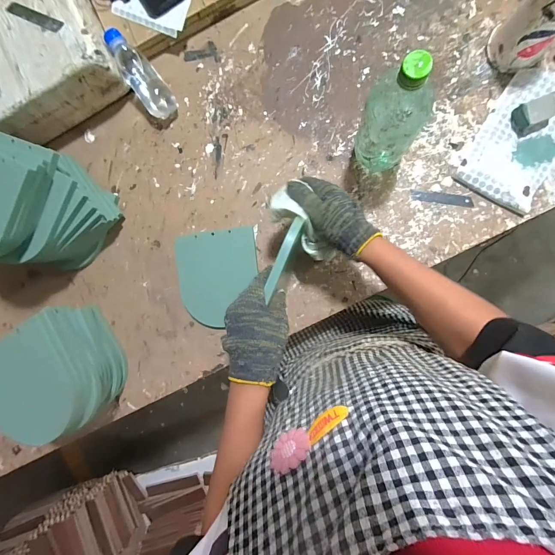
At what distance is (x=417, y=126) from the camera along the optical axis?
36.9cm

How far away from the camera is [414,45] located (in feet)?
1.664

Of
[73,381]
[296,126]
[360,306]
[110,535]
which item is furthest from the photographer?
[110,535]

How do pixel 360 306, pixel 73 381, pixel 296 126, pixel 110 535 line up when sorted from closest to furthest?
pixel 73 381 < pixel 296 126 < pixel 360 306 < pixel 110 535

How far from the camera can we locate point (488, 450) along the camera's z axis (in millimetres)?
178

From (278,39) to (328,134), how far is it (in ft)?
0.643

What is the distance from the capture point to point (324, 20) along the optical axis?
0.524 metres

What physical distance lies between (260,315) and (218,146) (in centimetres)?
35.3

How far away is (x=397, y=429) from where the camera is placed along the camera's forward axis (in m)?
0.201

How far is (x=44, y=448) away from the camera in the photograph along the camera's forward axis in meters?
0.621

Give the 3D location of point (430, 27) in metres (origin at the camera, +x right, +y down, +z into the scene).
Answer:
(0.260, -0.425, 0.506)

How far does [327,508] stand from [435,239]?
1.429ft

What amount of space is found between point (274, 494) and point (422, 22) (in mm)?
706

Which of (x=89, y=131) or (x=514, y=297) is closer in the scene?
(x=89, y=131)

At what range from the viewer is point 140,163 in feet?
1.851

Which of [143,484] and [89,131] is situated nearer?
[89,131]

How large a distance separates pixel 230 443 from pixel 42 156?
0.487 m

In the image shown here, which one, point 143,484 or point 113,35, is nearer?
point 113,35

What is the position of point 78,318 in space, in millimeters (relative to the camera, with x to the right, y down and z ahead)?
(-344, 71, 514)

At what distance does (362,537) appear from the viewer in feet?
0.517

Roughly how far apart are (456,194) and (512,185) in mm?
78

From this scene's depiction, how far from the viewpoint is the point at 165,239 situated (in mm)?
561

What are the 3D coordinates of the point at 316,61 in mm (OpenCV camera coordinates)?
(68, -381, 525)
